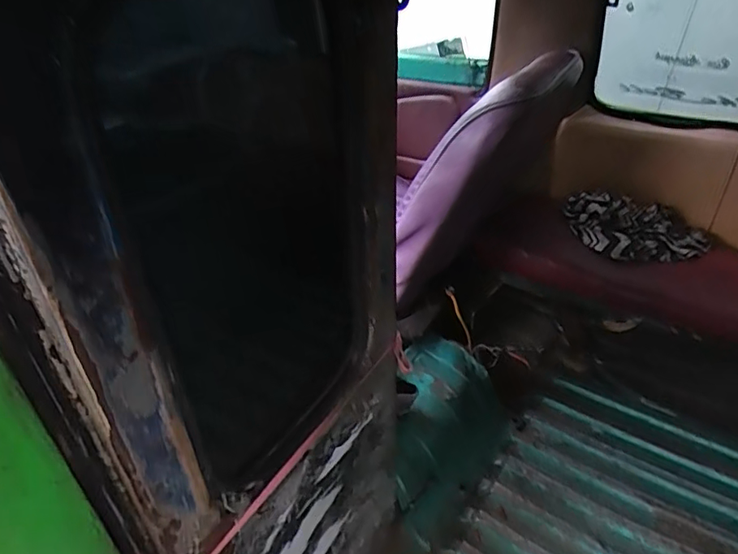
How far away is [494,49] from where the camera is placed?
1251 millimetres

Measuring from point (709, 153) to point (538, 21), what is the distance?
18.39 inches

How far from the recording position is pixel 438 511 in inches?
37.50

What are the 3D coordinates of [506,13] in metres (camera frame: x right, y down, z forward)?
(0.315, -0.604, 1.207)

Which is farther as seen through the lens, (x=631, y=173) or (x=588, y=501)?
(x=631, y=173)

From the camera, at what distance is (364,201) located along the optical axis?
526 millimetres

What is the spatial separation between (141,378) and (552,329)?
1156 mm

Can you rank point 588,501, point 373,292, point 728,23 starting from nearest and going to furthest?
1. point 373,292
2. point 588,501
3. point 728,23

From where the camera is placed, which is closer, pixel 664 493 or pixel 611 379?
pixel 664 493

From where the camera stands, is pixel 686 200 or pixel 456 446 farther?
pixel 686 200

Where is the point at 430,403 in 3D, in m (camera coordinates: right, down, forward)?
(0.122, 0.249, 1.039)

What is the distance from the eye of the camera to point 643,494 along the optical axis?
0.98 meters

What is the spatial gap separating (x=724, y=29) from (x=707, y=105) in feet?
2.55

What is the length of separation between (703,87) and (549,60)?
365 millimetres

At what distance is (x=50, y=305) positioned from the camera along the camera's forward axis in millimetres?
284

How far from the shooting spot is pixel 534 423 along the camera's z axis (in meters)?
1.11

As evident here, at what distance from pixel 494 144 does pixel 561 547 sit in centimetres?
70.8

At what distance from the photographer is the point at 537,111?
906 millimetres

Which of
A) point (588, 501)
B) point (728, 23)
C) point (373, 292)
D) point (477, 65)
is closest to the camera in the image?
point (373, 292)

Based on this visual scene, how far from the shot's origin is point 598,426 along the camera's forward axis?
1112mm

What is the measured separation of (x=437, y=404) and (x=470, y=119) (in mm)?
545

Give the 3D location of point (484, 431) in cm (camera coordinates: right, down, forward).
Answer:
(23.4, 31.4, 107.0)

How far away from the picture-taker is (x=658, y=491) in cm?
98.9
